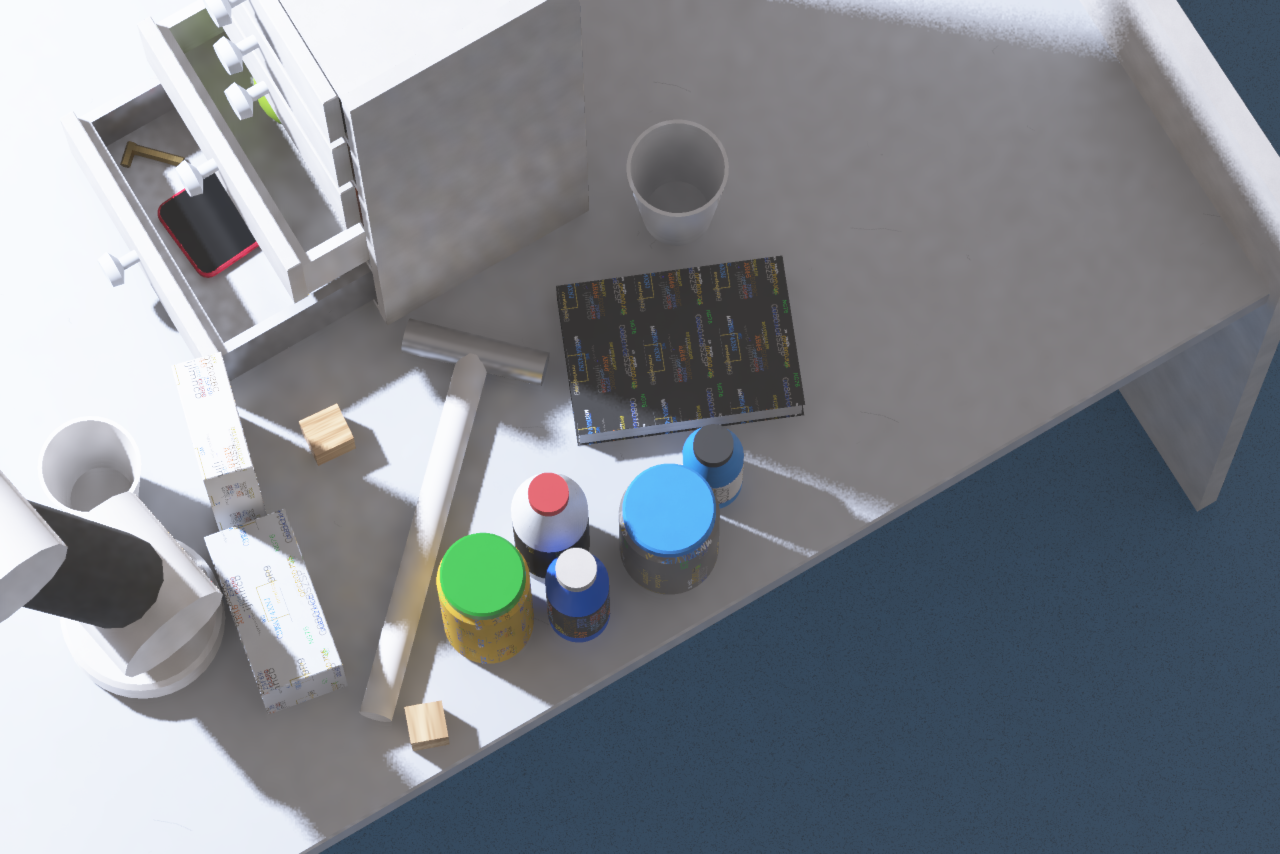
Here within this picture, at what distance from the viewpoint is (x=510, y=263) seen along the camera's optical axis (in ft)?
13.527

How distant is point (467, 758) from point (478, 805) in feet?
2.122

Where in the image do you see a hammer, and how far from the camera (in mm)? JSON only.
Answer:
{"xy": [438, 487], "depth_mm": 4050}

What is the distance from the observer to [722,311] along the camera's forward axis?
4.080m

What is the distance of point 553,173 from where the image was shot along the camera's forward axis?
399.8cm

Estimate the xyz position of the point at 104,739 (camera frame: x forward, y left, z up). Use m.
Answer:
(4.026, 0.402, -0.235)

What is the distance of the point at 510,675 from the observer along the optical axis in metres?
4.038

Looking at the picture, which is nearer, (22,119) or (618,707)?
(22,119)

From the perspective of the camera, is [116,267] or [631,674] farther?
[631,674]

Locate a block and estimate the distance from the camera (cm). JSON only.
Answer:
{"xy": [327, 434], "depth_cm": 405.6}

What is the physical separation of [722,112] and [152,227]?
455mm

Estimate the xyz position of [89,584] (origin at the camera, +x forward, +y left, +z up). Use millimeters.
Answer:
(3723, 382, -109)

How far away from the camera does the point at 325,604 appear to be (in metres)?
4.053

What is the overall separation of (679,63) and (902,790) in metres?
0.805

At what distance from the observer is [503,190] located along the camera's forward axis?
13.014ft

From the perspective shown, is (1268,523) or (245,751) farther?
(1268,523)

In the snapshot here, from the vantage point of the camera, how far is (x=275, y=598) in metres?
3.980

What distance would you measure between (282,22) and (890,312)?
0.662 metres

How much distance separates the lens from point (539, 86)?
379.5cm
